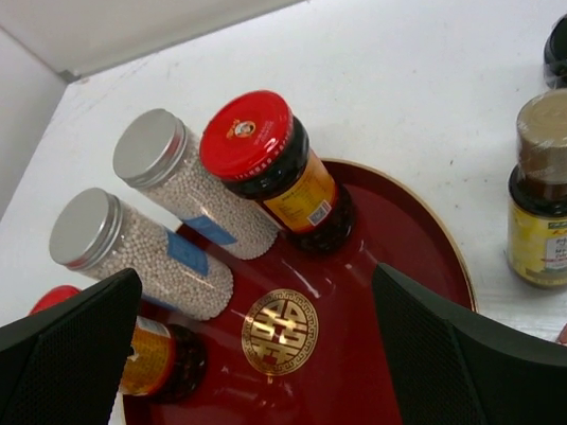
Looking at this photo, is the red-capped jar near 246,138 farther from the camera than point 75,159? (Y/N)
N

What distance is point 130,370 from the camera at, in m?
~0.291 m

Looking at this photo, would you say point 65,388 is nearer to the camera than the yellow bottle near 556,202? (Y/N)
Y

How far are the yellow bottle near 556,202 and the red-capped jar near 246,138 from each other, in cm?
~16.6 cm

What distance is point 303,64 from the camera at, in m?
~0.482 m

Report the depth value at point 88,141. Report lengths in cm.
~64.5 cm

